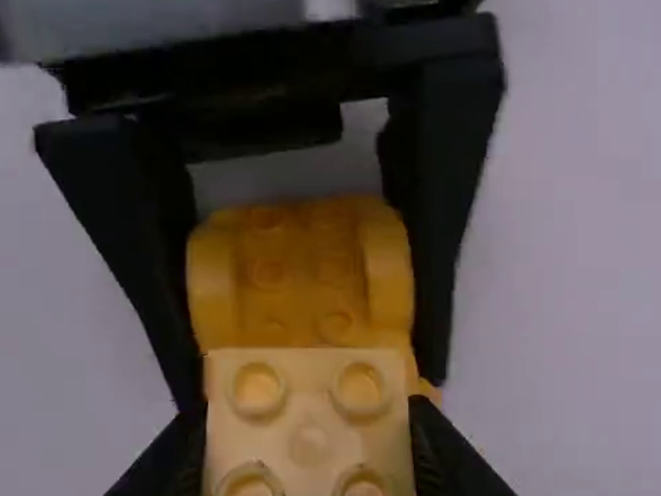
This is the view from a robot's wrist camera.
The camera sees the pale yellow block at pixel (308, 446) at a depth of 9 cm.
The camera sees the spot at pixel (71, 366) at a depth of 16 cm.
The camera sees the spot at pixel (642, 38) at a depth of 22 cm.
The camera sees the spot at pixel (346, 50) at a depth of 11 cm.
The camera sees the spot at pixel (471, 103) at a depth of 11 cm.
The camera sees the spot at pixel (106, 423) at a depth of 15 cm.
